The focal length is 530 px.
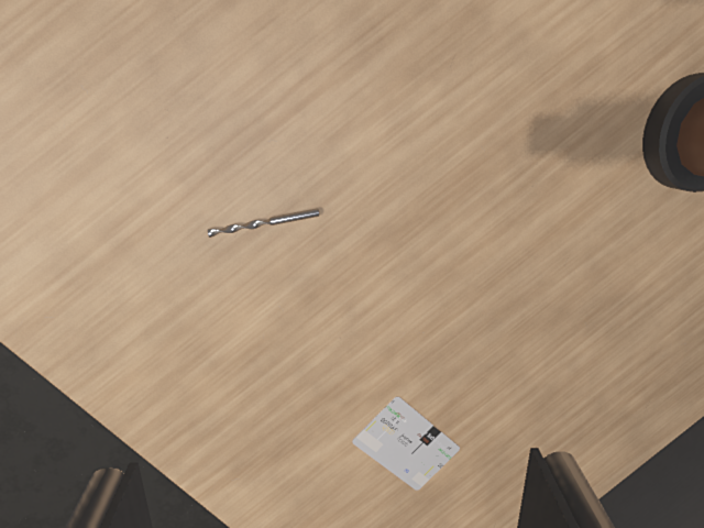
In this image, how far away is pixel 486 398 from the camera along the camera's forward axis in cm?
45.4

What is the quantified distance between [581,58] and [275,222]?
0.249 m

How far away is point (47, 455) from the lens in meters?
1.237

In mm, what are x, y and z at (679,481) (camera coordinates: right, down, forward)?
(354, 235, 574)

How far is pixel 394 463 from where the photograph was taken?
44.9 cm

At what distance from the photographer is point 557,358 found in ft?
1.505

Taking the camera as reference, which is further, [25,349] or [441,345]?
[441,345]

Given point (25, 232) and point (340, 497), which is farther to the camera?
point (340, 497)

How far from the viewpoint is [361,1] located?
0.334 metres

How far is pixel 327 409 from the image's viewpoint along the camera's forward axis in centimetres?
41.8

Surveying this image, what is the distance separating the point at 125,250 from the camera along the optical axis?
345 mm

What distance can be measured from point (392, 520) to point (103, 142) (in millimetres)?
383

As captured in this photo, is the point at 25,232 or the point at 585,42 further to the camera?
the point at 585,42

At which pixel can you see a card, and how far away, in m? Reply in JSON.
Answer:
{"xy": [406, 443], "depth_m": 0.446}

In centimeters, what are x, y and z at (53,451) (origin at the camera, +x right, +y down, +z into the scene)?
(-69.7, 43.8, 123.7)

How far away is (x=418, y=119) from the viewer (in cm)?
36.6

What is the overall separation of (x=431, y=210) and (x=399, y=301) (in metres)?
0.073

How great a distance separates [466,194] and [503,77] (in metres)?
0.084
